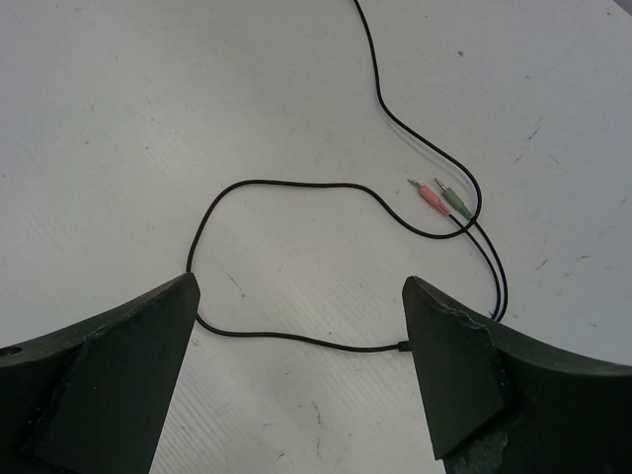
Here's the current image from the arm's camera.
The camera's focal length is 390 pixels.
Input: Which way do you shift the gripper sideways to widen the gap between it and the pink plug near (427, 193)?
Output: Left.
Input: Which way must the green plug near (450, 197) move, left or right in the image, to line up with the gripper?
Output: Left.
